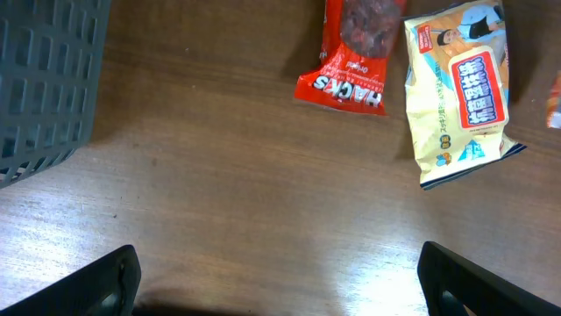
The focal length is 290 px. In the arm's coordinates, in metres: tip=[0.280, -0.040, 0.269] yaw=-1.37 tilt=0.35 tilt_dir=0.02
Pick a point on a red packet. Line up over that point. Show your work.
Red packet: at (344, 86)
Going straight down, the gripper lands at: (266, 159)
Offset right in the picture ≈ 0.092 m
Offset up in the picture ≈ 0.094 m
Picture right, in the arm's axes = (cos(yaw), sin(yaw)) = (cos(-1.37), sin(-1.37)) = (0.199, -0.980)
Picture up, in the arm's axes = (-sin(yaw), cos(yaw)) = (0.980, 0.199)
Move = offset right × picture right + offset up × picture up = 0.092 × (0.199, -0.980) + 0.094 × (0.980, 0.199) = (0.110, -0.071) m
Goal = tip + move = (0.280, -0.040) + (0.110, -0.071) = (0.390, -0.111) m
Length of the move = √(0.110² + (-0.071)²) = 0.131 m
Already lined up (within 0.02 m)? 0.131 ≥ 0.02, so no
